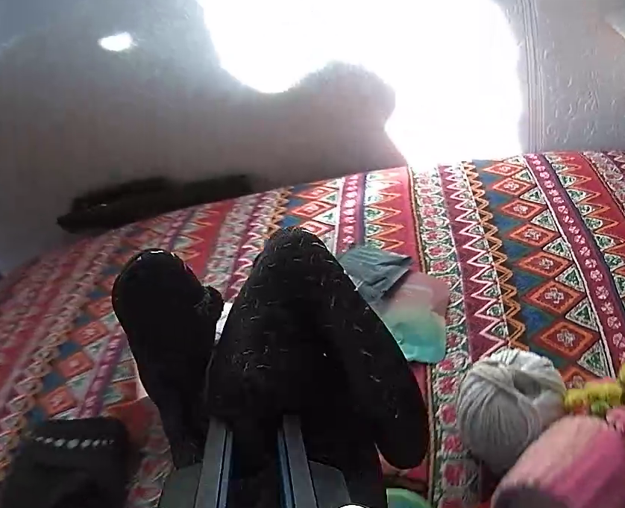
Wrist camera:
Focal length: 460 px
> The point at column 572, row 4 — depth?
437 mm
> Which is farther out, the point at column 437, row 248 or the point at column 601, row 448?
the point at column 437, row 248
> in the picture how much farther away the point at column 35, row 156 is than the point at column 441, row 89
86 mm
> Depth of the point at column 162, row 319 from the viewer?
158 mm
